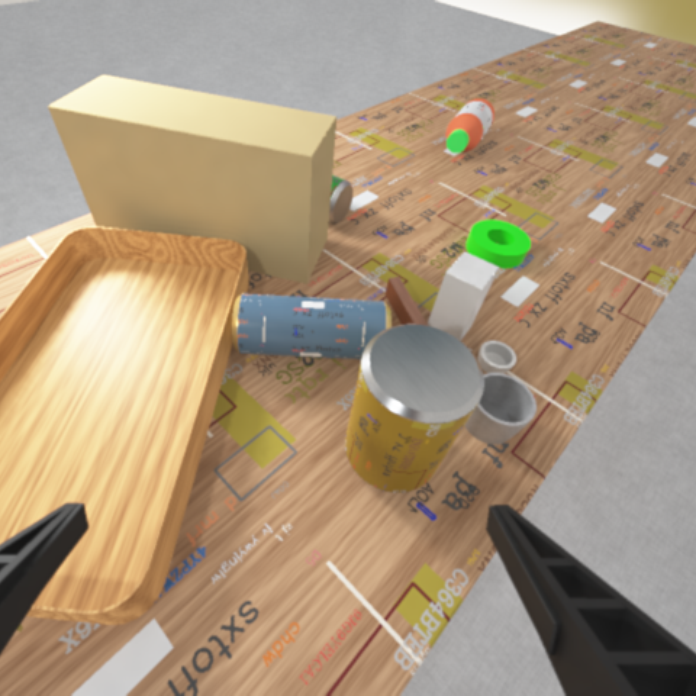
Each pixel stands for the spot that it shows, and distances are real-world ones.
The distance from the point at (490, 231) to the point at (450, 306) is 0.187 metres.
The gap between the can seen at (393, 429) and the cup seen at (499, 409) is 0.028 metres.
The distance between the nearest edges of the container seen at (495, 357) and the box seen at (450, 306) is 0.020 metres.
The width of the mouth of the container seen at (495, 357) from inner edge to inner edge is 0.026 metres.
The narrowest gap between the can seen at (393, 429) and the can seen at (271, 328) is 0.039 metres.
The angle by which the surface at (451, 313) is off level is 90 deg.
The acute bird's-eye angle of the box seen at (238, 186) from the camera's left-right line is 13 deg.
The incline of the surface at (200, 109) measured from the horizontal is 0 deg.
